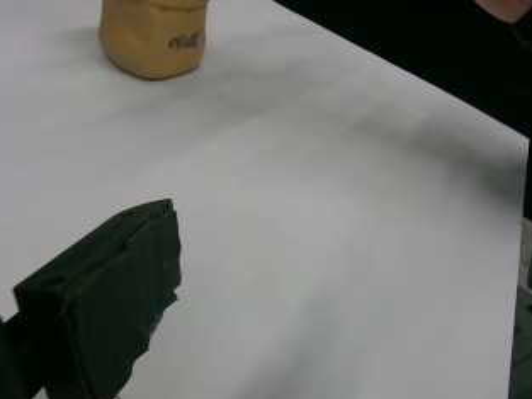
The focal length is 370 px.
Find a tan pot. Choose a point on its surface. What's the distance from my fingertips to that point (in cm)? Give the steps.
Where the fingertips would meet: pixel (353, 225), depth ≈ 11.2 cm
Tan pot: pixel (153, 38), depth ≈ 27.9 cm
Ahead = object depth - fingertip depth = 27.9 - 11.2 = 16.7 cm
Right of the fingertips ≈ -13.6 cm
Down from the fingertips ≈ -13.3 cm
Straight-line distance = sqrt(ahead^2 + right^2 + down^2) = sqrt(16.7^2 + (-13.6)^2 + (-13.3)^2) = 25.3 cm
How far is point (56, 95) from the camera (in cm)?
25.4
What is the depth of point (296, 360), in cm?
17.6
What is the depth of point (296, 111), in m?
0.342
